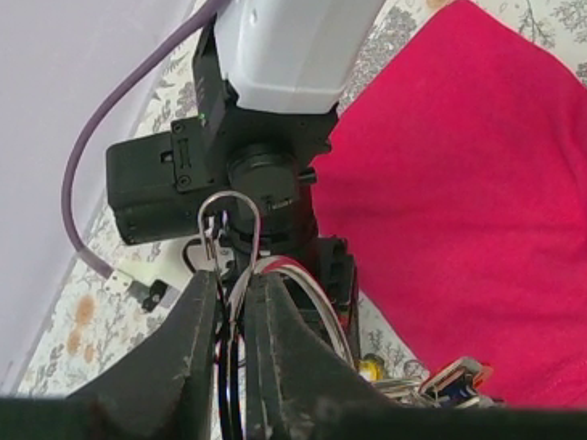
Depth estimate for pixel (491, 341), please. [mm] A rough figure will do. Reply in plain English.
About 418mm from the camera.
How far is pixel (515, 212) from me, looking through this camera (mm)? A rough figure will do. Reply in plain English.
Its depth is about 434mm.
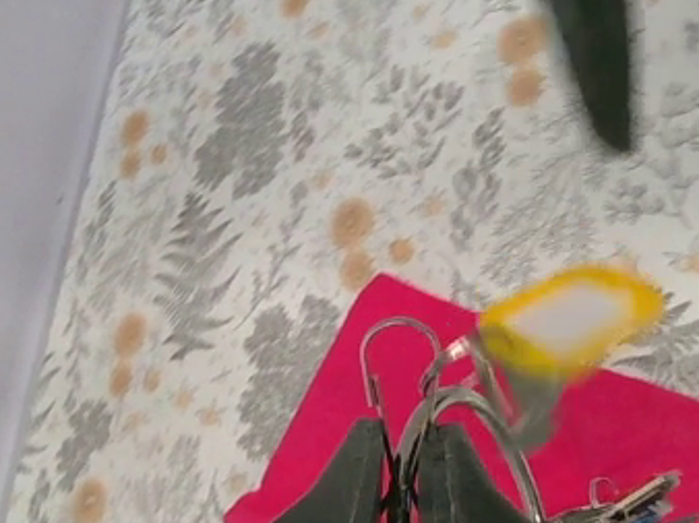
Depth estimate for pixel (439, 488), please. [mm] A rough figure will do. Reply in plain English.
About 102mm from the camera.
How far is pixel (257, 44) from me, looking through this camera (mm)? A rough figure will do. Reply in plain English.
Its depth is about 750mm.
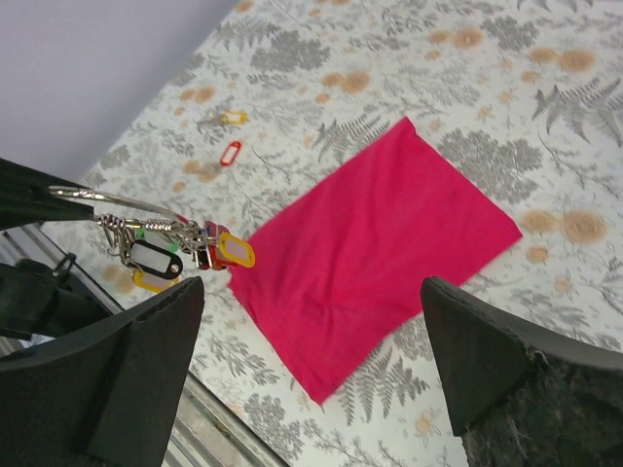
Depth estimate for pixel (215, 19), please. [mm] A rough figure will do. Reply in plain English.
About 813mm from the camera.
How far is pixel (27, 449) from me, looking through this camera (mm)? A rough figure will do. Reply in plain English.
Its depth is about 62mm.
